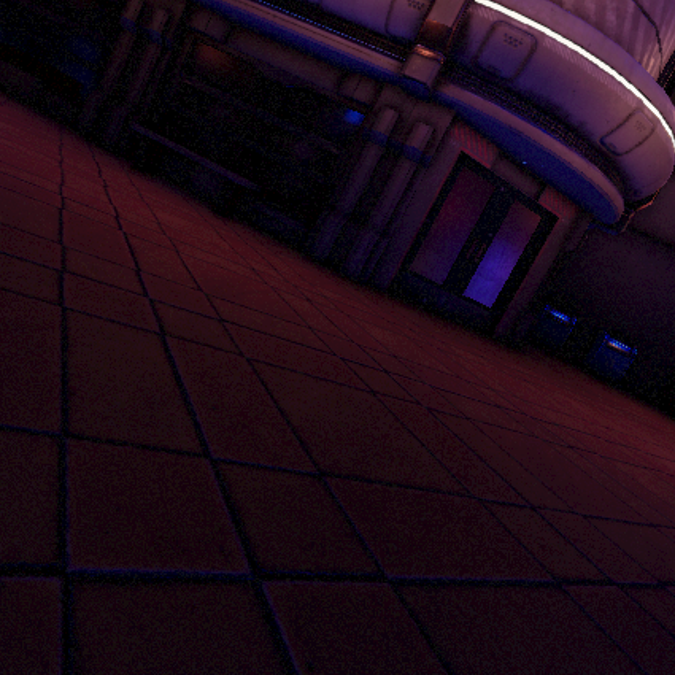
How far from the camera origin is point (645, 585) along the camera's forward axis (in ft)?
8.23

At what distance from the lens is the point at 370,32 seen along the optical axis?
279 inches

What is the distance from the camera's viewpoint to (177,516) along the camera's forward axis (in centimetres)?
132

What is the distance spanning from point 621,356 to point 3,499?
1535 cm

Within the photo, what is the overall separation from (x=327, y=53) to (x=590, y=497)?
6.92m

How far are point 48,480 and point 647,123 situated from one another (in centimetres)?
864

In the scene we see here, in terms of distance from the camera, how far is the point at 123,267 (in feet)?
9.50

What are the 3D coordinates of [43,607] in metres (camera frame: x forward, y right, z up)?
(0.95, -0.53, -0.48)

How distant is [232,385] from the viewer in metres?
2.20

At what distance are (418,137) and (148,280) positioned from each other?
18.7 ft

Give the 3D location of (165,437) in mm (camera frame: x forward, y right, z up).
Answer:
(1603, -538, -302)

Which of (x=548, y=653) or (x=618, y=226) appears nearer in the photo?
(x=548, y=653)

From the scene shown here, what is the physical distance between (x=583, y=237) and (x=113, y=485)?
10.4m

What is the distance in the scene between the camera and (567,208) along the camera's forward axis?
956 centimetres

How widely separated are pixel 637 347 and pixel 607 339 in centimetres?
152

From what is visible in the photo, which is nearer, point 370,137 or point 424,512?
point 424,512

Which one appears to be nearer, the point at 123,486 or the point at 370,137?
the point at 123,486

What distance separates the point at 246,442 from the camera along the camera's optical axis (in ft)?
6.01

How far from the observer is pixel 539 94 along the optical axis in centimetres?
685

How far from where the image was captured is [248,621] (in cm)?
116

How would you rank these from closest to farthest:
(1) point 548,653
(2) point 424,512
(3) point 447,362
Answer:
(1) point 548,653, (2) point 424,512, (3) point 447,362

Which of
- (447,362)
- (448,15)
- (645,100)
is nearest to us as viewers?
(447,362)

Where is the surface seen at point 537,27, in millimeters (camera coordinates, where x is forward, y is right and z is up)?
(6422, 2636, 4104)
